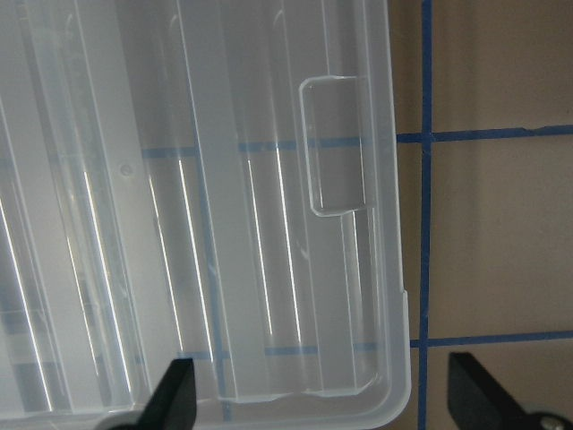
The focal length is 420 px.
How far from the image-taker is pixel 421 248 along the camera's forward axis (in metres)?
0.466

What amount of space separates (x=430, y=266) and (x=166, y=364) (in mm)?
303

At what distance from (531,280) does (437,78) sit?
0.832ft

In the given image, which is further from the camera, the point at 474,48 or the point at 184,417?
the point at 474,48

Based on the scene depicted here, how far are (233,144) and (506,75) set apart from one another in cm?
28.9

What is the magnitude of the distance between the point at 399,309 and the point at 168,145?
25.4cm

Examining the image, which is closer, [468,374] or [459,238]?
[468,374]

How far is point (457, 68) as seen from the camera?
0.427 m

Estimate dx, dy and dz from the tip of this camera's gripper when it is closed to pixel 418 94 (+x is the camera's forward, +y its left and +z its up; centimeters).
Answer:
(27.2, -12.3, 18.3)

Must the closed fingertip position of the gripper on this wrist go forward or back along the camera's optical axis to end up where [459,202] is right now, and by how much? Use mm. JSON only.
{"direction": "forward", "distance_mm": 295}

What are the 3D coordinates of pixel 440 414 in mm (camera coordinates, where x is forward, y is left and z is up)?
(512, -187, -245)

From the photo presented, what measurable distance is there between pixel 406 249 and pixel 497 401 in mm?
362

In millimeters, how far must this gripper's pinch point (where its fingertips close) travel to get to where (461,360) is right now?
52

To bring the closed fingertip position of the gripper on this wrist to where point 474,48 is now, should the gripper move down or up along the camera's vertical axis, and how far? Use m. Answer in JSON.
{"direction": "up", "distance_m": 0.227}

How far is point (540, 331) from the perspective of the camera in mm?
489

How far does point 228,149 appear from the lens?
39.7 cm

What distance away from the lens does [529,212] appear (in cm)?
45.8

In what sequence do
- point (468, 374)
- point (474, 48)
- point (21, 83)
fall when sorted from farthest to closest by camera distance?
point (474, 48) → point (21, 83) → point (468, 374)

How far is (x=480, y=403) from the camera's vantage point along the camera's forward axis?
0.121 metres

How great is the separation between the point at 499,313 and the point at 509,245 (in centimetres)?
8.3

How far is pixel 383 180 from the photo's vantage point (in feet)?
0.953

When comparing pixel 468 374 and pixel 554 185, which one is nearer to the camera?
pixel 468 374

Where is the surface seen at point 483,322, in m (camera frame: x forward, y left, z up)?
(0.486, -0.228, -0.126)

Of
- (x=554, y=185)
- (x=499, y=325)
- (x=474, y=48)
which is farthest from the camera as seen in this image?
(x=499, y=325)

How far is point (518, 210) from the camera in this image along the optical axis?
45.8 centimetres

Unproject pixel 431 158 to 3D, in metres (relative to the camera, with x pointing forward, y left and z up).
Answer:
(0.445, -0.154, 0.061)

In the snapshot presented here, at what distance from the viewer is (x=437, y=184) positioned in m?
0.451
